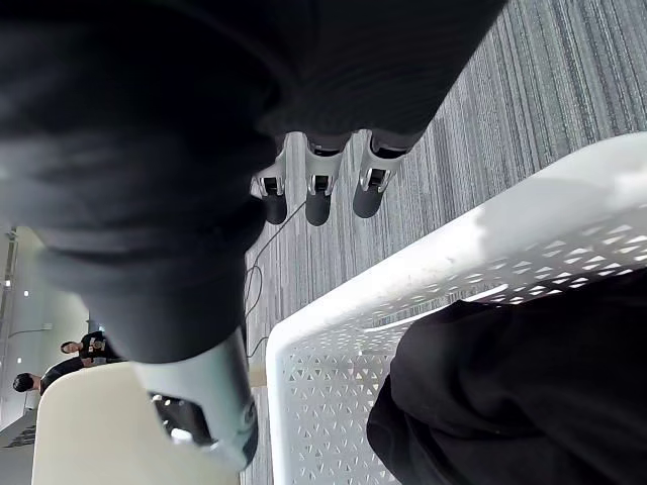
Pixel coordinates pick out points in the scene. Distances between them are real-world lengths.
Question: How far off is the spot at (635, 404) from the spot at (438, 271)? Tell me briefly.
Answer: The distance is about 0.063 m.

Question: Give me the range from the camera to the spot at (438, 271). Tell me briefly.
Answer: The spot at (438, 271) sits about 0.118 m away.

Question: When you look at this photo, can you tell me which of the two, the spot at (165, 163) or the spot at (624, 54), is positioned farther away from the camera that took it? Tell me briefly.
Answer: The spot at (624, 54) is the farther one.

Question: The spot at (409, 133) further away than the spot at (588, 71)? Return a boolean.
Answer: false

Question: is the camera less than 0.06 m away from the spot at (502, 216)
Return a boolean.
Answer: false

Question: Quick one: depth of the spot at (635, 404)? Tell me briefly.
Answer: About 0.074 m.

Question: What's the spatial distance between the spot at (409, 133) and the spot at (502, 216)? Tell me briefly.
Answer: Around 0.038 m.

